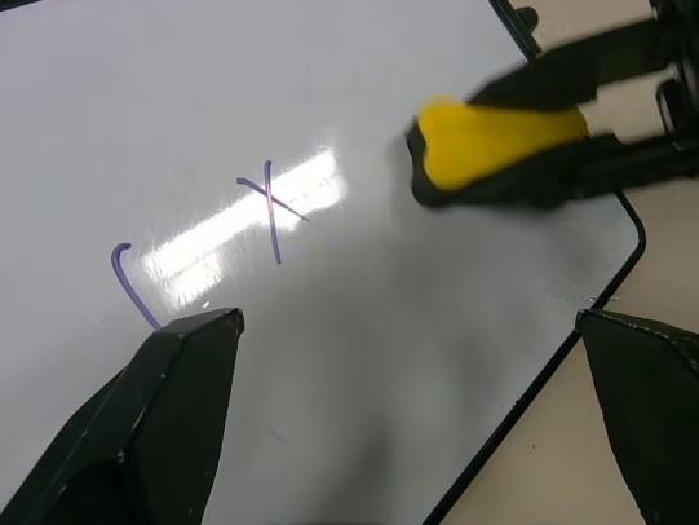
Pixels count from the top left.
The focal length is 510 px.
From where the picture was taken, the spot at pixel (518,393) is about 7.5 in away.
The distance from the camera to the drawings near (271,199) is 7.4 in.
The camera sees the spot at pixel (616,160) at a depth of 6.3 in.
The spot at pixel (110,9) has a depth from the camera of 7.2 in.
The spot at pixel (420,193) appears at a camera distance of 7.8 in.
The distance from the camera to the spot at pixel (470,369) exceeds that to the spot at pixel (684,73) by 1.3 in.
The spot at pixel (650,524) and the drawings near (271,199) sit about 5.9 in from each other.
